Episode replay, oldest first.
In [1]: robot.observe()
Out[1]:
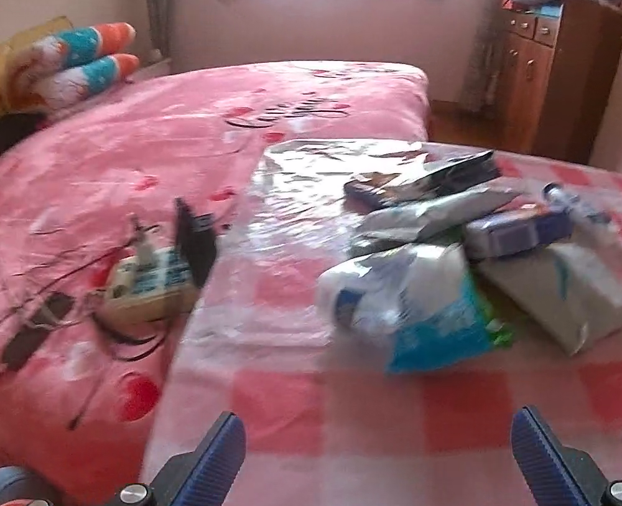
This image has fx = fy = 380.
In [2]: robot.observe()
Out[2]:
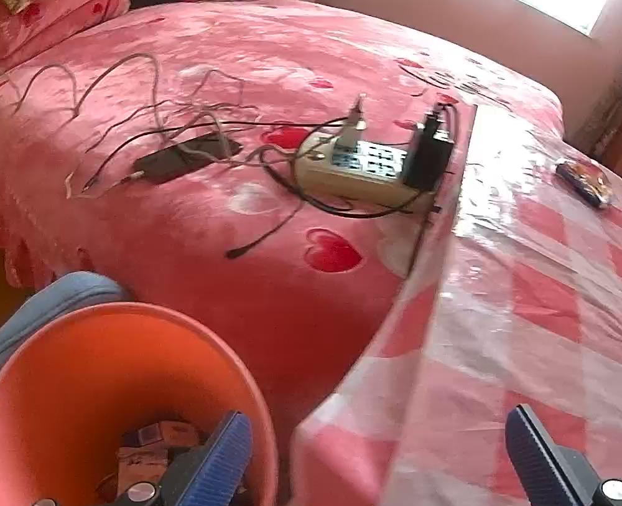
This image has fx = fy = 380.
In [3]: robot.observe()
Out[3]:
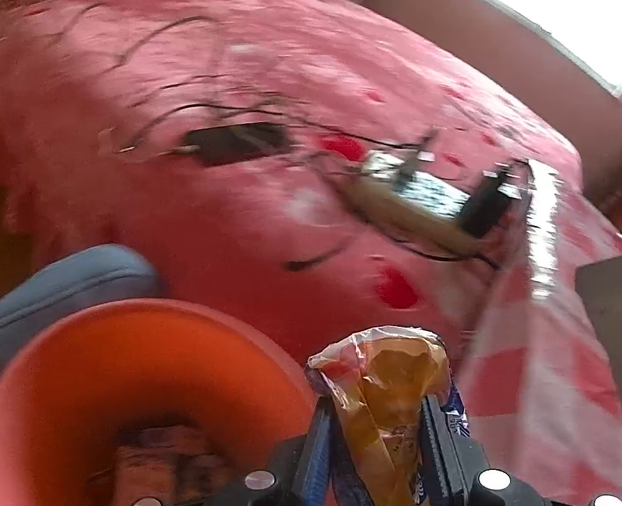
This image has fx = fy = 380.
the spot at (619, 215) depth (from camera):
170.3 centimeters
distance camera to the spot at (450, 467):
7.3 centimeters
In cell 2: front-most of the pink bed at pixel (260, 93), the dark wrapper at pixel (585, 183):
the dark wrapper
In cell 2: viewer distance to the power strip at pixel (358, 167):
42.8 centimeters
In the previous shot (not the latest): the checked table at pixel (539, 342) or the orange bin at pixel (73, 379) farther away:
the orange bin
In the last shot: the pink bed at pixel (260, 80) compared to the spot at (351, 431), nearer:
the spot at (351, 431)
